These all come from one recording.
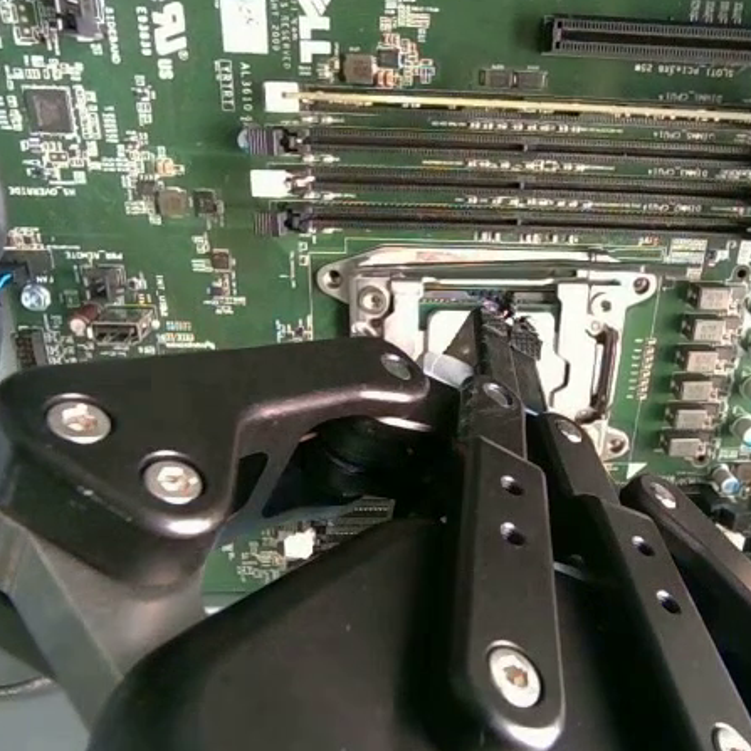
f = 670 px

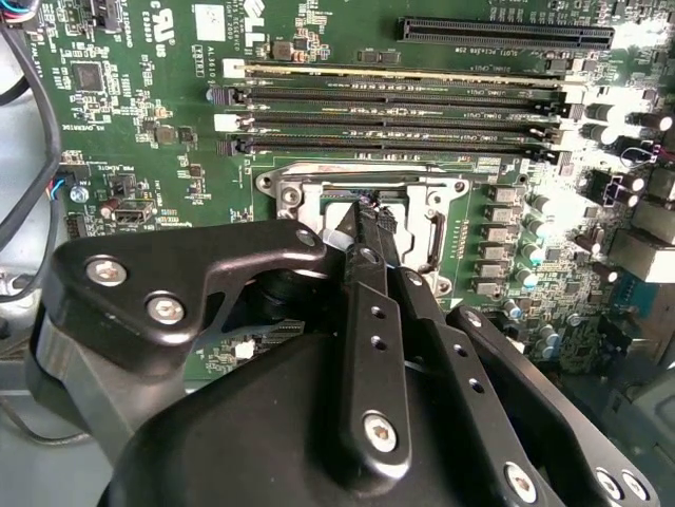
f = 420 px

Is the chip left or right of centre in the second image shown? left
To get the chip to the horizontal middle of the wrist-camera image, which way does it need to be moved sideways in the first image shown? right
